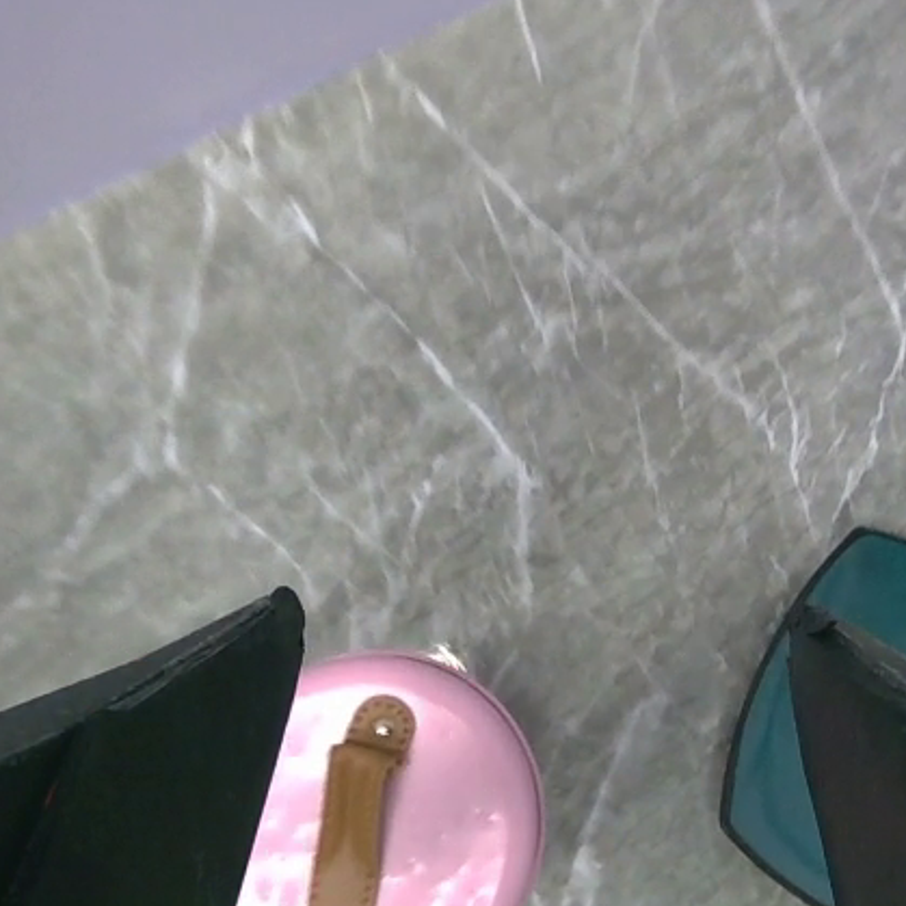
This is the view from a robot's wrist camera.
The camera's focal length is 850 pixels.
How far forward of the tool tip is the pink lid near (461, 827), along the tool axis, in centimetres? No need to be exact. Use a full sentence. Only counting the approach direction, the pink lid near (461, 827) is forward of the fingertip plane by 1 centimetre.
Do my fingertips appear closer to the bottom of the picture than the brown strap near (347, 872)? No.
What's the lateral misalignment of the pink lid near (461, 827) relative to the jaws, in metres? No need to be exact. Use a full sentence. The lateral offset of the pink lid near (461, 827) from the gripper fingertips is 0.03 metres left.
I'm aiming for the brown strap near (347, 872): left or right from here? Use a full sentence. In this image, the brown strap near (347, 872) sits on the gripper's left.
